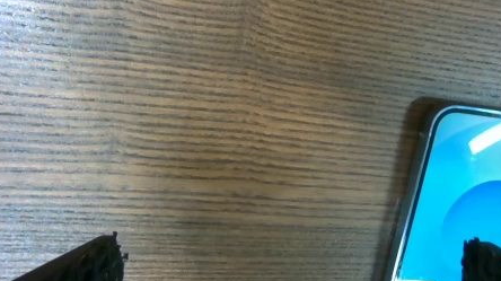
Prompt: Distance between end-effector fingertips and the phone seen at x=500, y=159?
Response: Approx. 3.5 inches

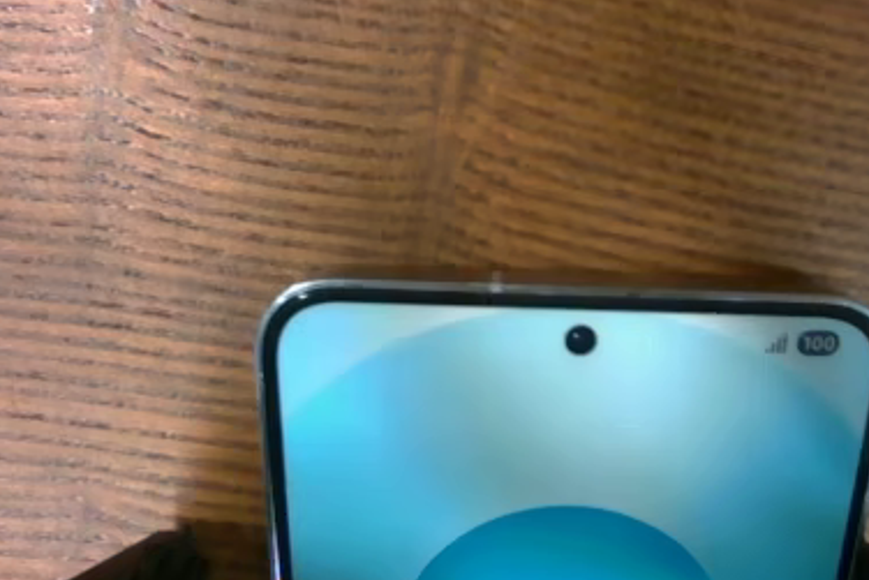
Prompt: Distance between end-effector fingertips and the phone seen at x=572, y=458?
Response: Approx. 0.8 inches

